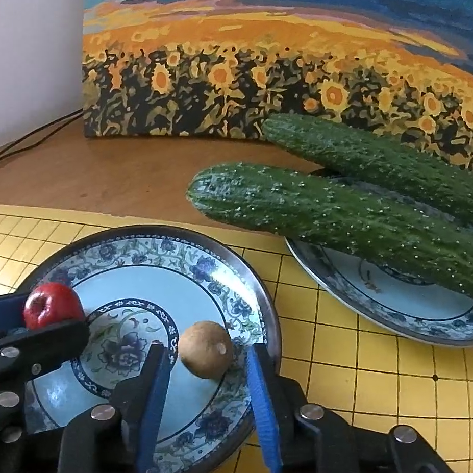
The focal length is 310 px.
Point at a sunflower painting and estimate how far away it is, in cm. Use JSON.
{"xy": [386, 31], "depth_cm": 19.5}
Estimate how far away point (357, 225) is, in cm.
12.9
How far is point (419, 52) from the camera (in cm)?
19.4
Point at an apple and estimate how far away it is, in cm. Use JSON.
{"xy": [51, 303], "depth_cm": 13.4}
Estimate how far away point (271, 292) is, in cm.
16.9
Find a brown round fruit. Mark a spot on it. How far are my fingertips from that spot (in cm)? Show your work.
Where the fingertips would meet: at (212, 358), depth ≈ 12.9 cm
Brown round fruit: at (204, 345), depth ≈ 12.4 cm
Forward = object depth - fingertip depth = 12.4 - 12.9 = -0.5 cm
Right of the fingertips ≈ -0.3 cm
Down from the fingertips ≈ -0.7 cm
Distance = sqrt(forward^2 + right^2 + down^2) = sqrt((-0.5)^2 + (-0.3)^2 + (-0.7)^2) = 0.9 cm
